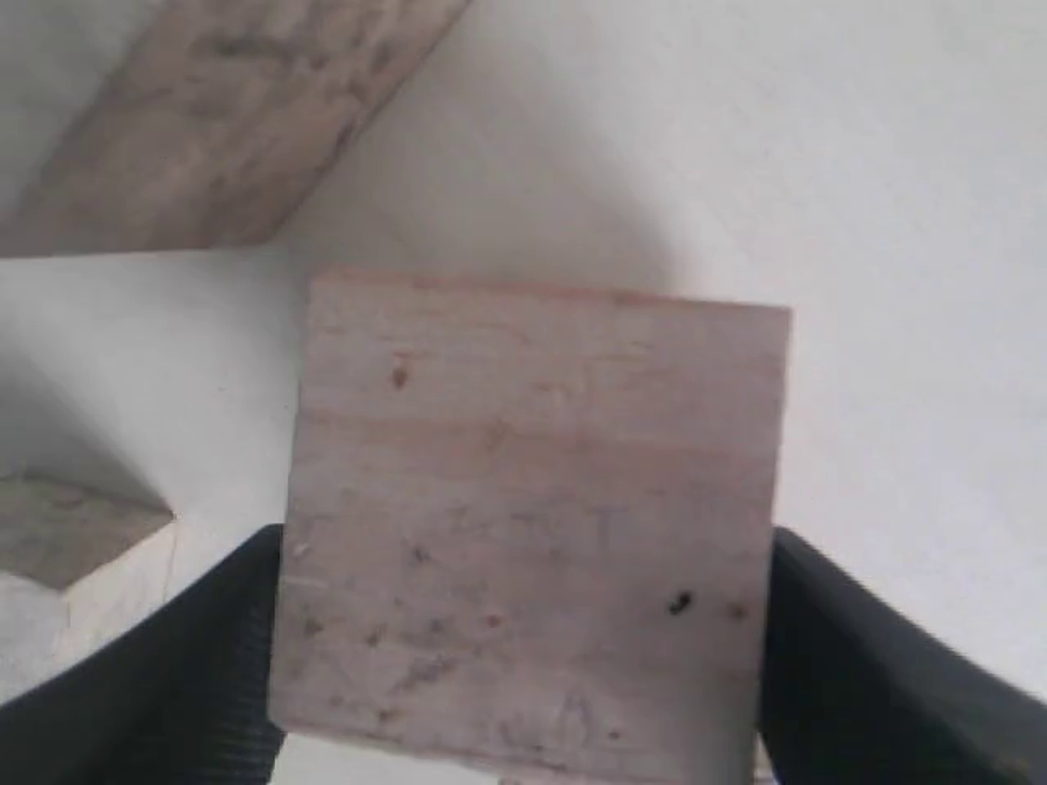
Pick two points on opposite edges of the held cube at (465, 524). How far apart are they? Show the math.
Real size ≈ 6.0 cm
Edge pixels: (288, 509), (769, 551)
Size in the image = √((769 − 288)² + (551 − 509)²) = 483 px
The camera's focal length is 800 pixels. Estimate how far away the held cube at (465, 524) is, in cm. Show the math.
Distance from the camera = focal length × real size / size in the image = 800 × 6.0 / 483 = 9.9 cm
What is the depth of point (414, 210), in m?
0.163
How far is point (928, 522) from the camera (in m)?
0.164
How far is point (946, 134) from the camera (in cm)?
14.8
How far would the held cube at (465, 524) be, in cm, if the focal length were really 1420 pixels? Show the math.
Distance from the camera = focal length × real size / size in the image = 1420 × 6.0 / 483 = 17.6 cm
